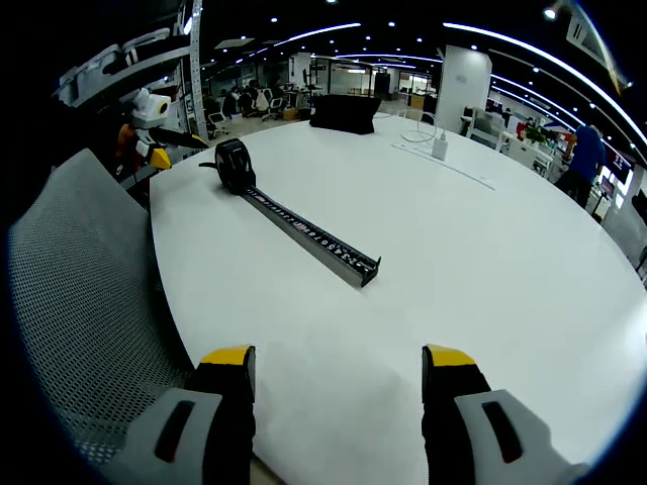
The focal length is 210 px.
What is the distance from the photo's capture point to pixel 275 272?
8.25 inches

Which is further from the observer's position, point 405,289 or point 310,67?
point 310,67

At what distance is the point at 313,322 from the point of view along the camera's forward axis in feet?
0.561

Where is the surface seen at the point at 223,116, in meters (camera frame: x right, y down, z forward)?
(-2.238, -2.749, 3.444)

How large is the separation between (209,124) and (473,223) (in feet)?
15.538

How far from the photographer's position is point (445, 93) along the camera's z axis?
377.4cm

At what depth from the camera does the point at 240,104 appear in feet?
13.651

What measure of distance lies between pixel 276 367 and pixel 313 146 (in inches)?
19.80

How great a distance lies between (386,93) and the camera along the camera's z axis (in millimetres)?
4870

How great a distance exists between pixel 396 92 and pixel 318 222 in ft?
22.116

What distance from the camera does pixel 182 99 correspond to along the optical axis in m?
0.966

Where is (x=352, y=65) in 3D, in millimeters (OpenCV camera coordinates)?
(587, -5171, 4386)

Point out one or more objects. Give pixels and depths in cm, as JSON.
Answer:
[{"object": "end hook", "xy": [369, 271], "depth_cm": 19.4}]

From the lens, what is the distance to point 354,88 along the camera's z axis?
15.738 feet

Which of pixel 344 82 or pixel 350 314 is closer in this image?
pixel 350 314

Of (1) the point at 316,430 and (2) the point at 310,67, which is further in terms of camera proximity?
(2) the point at 310,67

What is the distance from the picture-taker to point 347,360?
14.7 cm

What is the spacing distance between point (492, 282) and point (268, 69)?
6.592 metres
